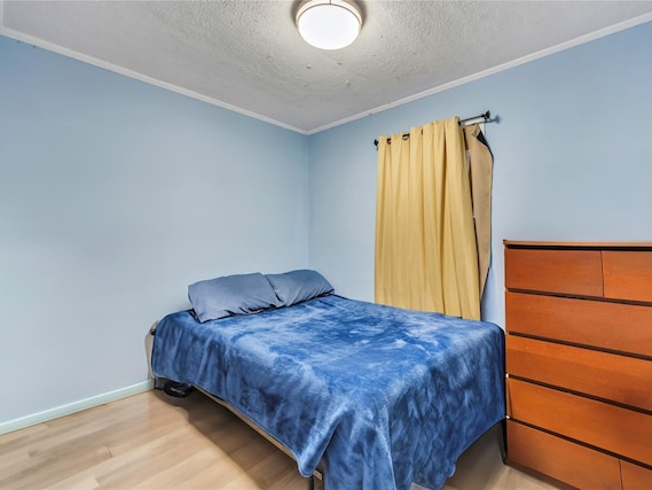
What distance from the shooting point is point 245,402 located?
5.53ft

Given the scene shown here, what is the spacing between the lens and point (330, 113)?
3.07m

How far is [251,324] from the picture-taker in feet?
7.30

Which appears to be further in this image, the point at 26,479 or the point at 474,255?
the point at 474,255

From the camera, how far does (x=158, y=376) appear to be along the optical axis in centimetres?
247

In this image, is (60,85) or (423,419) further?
(60,85)

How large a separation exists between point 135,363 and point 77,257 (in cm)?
90

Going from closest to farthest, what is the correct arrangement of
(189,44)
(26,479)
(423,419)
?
1. (423,419)
2. (26,479)
3. (189,44)

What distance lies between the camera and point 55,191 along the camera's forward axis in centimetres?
213

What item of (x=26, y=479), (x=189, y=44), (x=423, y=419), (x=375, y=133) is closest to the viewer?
(x=423, y=419)

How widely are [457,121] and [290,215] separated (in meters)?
1.91

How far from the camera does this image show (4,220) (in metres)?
1.96

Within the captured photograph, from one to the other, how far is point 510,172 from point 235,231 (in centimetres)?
236

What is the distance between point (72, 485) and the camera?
1567mm

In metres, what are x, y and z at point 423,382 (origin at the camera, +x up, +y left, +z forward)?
(-0.62, -0.44, 1.42)

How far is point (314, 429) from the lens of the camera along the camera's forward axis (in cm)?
131

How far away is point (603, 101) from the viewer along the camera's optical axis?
1.83 m

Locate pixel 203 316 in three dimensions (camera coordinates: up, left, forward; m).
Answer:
(-0.51, 0.88, 2.30)

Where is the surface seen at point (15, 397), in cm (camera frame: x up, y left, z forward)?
(-95, 193, 202)

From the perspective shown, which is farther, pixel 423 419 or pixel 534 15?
pixel 534 15

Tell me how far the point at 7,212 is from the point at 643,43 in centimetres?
383

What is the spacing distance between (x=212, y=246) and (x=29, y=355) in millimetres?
1383

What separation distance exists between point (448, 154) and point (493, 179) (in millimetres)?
370
